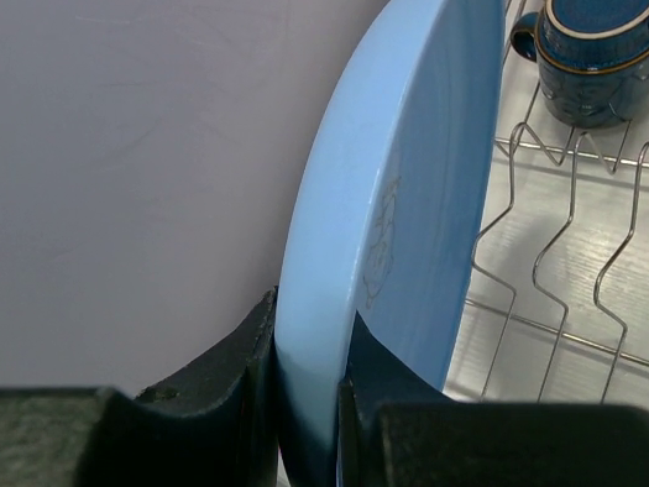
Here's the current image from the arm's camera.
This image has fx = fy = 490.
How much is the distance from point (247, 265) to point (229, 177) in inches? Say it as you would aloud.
three inches
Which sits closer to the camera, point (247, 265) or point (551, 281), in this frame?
point (551, 281)
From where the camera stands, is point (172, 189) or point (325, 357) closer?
point (325, 357)
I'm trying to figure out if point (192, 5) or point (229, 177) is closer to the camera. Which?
point (192, 5)
